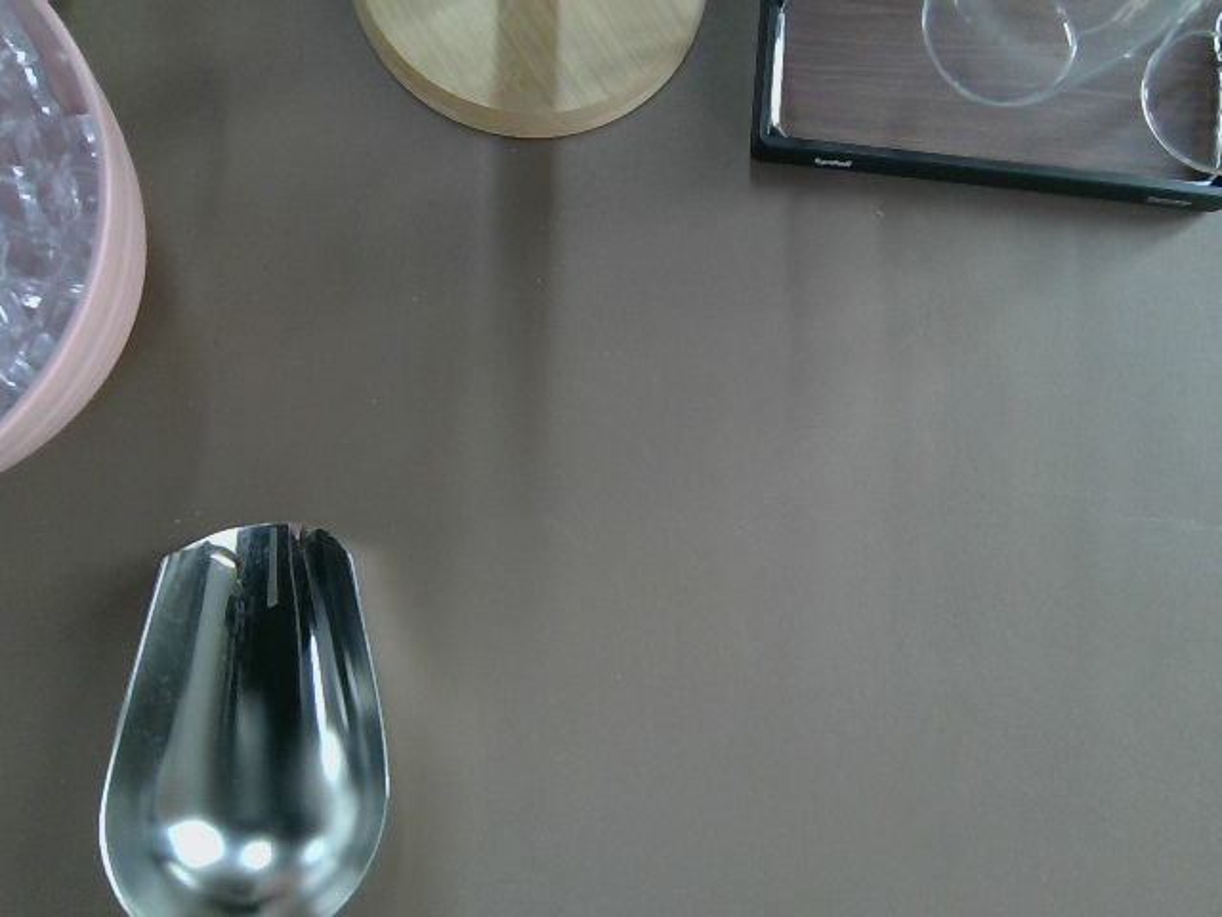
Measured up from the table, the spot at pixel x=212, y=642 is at 0.023 metres.
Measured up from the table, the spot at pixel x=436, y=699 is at 0.000 metres.
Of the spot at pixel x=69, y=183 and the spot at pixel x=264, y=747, the spot at pixel x=69, y=183 is higher.
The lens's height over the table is 0.352 metres.
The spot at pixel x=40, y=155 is 0.046 metres above the table.
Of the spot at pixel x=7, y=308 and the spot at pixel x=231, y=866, the spot at pixel x=7, y=308 is higher.
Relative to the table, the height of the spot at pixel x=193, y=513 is 0.000 metres.
